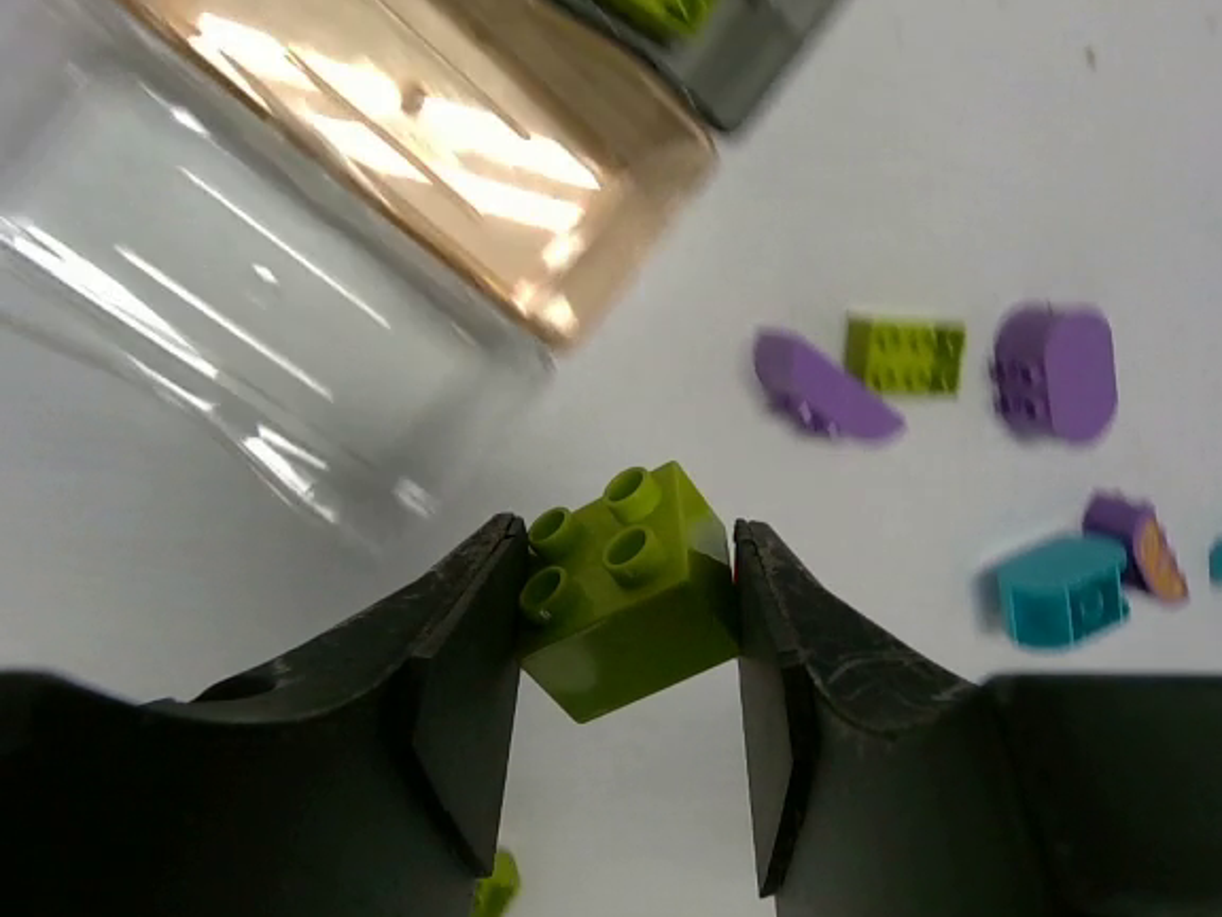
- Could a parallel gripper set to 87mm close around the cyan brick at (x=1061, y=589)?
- yes
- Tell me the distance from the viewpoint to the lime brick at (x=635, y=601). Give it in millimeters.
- 129mm
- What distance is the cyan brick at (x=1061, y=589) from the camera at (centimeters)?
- 37.5cm
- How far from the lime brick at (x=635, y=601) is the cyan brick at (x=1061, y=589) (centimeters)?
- 31.1cm
